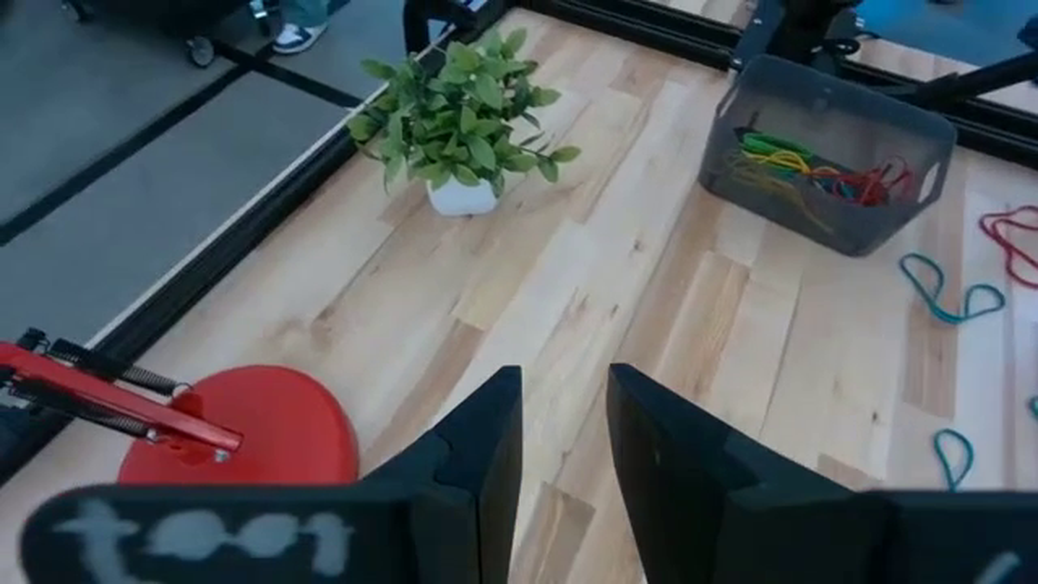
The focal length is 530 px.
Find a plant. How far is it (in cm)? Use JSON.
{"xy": [448, 112], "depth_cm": 38.9}
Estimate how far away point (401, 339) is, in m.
0.42
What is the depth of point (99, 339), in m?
0.40
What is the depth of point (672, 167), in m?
0.55
